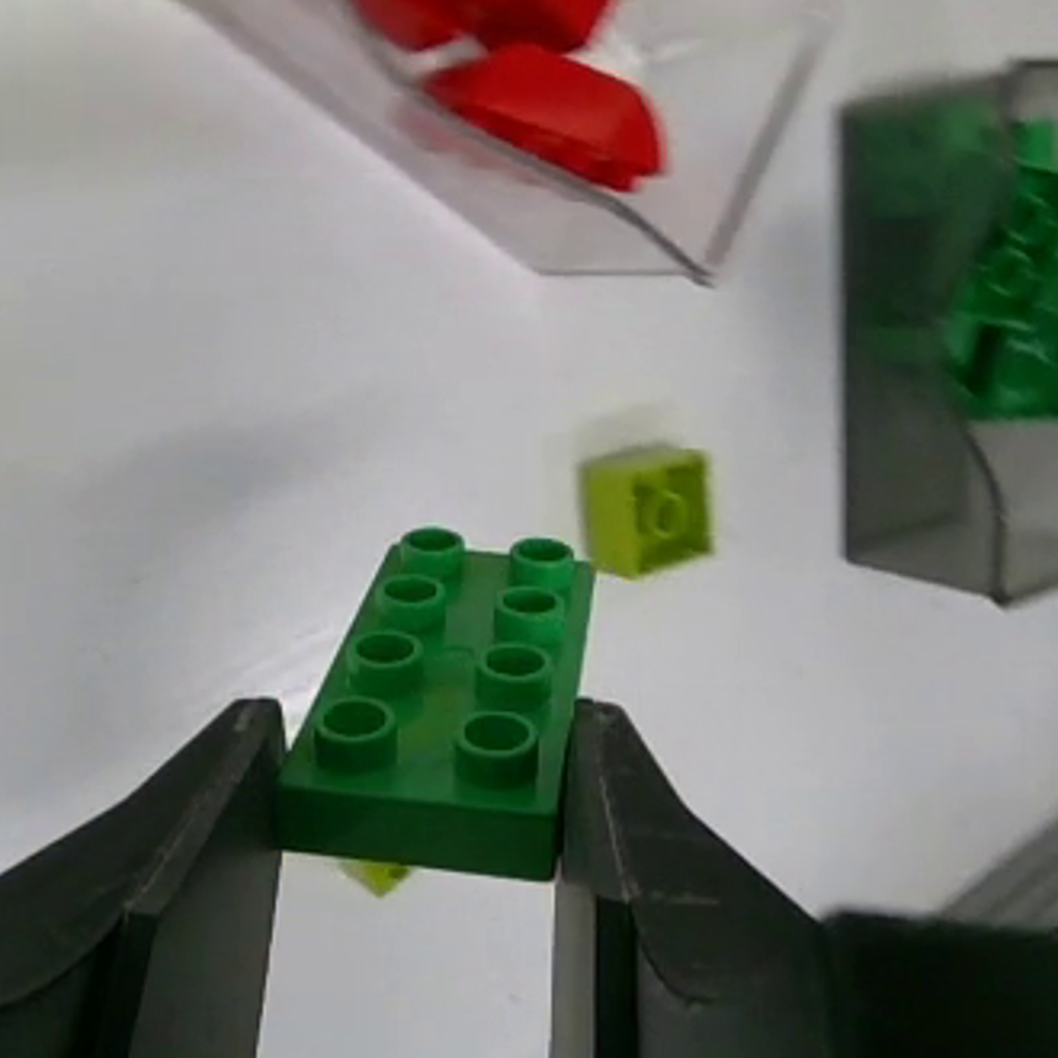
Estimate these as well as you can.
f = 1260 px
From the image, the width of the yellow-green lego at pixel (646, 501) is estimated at 4 centimetres.
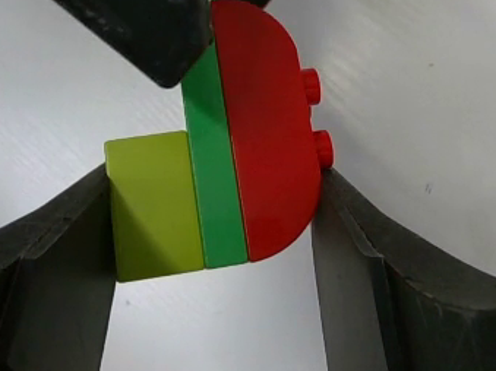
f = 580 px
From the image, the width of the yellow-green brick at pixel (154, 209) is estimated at 2 centimetres.
